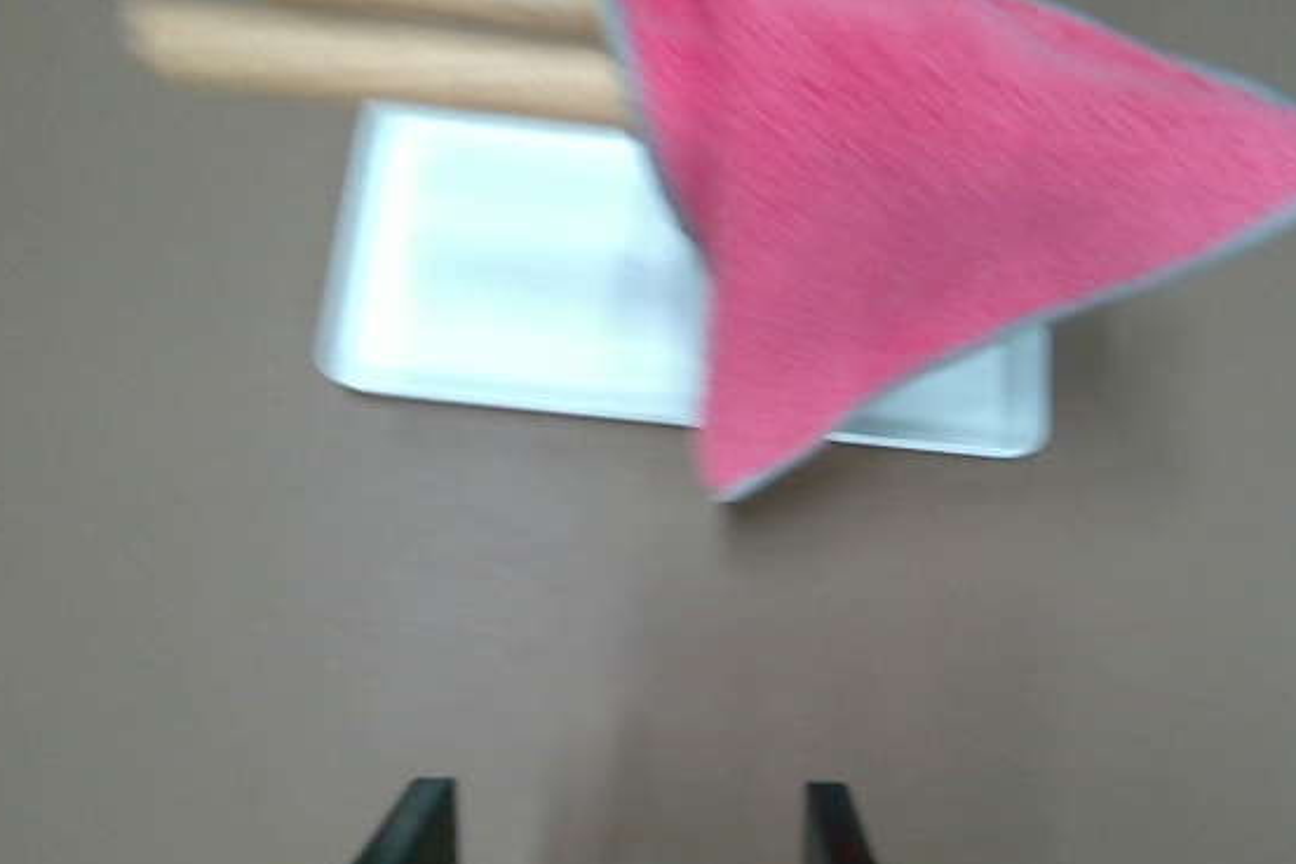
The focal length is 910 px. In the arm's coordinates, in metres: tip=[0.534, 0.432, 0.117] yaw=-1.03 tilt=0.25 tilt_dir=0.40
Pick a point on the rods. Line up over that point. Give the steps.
Rods: at (379, 45)
Going straight down, the gripper lands at: (643, 739)
Offset right in the picture ≈ -0.048 m
Offset up in the picture ≈ 0.149 m
Picture right, in the arm's axes = (cos(yaw), sin(yaw)) = (cos(-1.03), sin(-1.03)) = (0.515, -0.857)
Picture up, in the arm's axes = (-sin(yaw), cos(yaw)) = (0.857, 0.515)
Move = offset right × picture right + offset up × picture up = -0.048 × (0.515, -0.857) + 0.149 × (0.857, 0.515) = (0.103, 0.118) m
New position = tip + move = (0.534, 0.432) + (0.103, 0.118) = (0.637, 0.550) m
Distance to move = √(0.103² + 0.118²) = 0.157 m
Lined up already (within 0.02 m)? 0.157 ≥ 0.02, so no
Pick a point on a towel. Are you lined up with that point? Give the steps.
Towel: at (916, 163)
Going straight down, the gripper lands at: (643, 739)
Offset right in the picture ≈ 0.061 m
Offset up in the picture ≈ 0.128 m
Picture right, in the arm's axes = (cos(yaw), sin(yaw)) = (cos(-1.03), sin(-1.03)) = (0.515, -0.857)
Picture up, in the arm's axes = (-sin(yaw), cos(yaw)) = (0.857, 0.515)
Move = offset right × picture right + offset up × picture up = 0.061 × (0.515, -0.857) + 0.128 × (0.857, 0.515) = (0.141, 0.014) m
New position = tip + move = (0.534, 0.432) + (0.141, 0.014) = (0.675, 0.446) m
Distance to move = √(0.141² + 0.014²) = 0.142 m
Lined up (within 0.02 m)? 0.142 ≥ 0.02, so no
